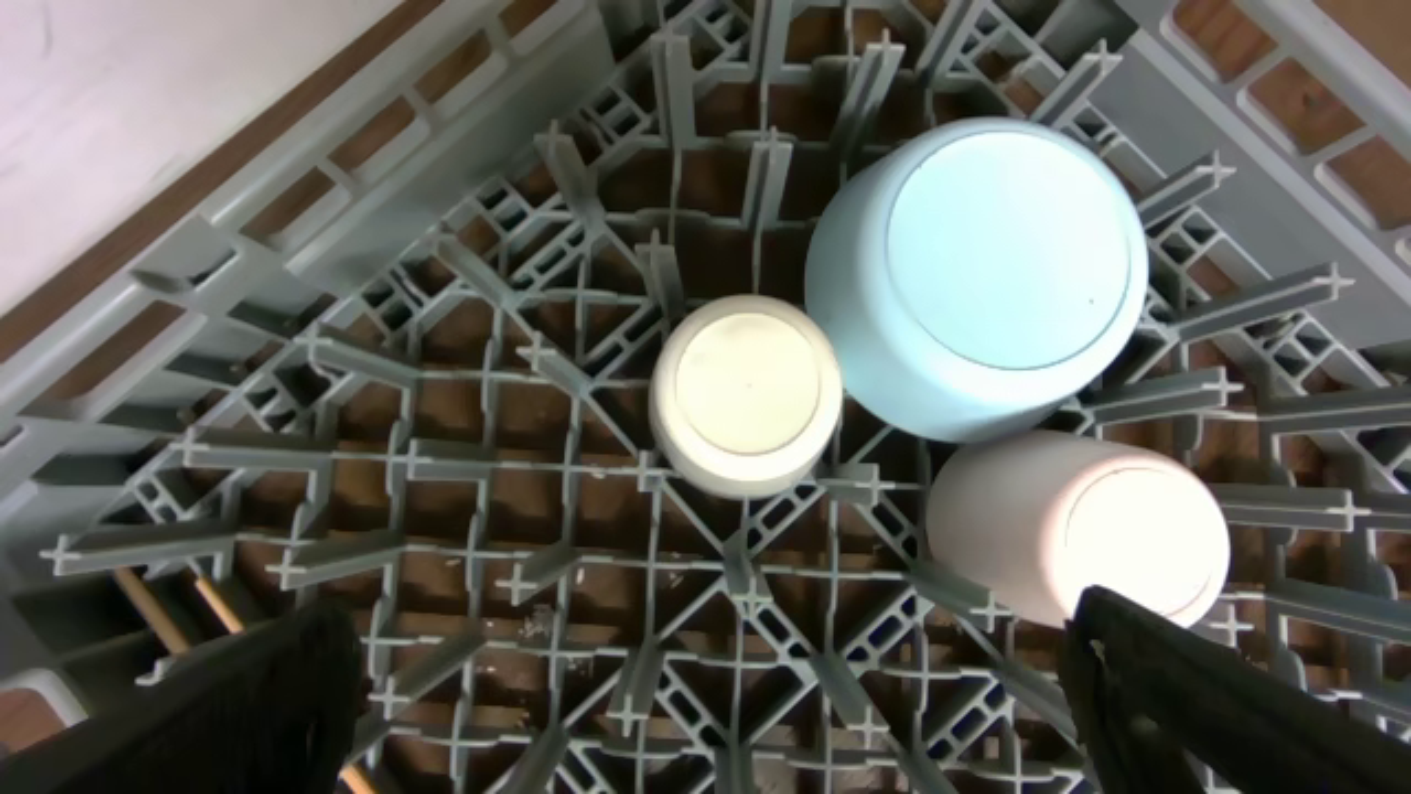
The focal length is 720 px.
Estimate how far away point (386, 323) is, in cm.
32.3
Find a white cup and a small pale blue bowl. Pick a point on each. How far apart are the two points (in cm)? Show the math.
White cup: pixel (1065, 510), depth ≈ 22.0 cm
Small pale blue bowl: pixel (977, 250), depth ≈ 23.2 cm
Gap in the image plane ≈ 8.6 cm
Depth gap = 23.2 - 22.0 = 1.2 cm
Straight-line distance = √(gap in the image plane² + depth gap²) = √(8.6² + 1.2²) = 8.7 cm
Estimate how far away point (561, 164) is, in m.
0.27
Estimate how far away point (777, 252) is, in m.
0.33
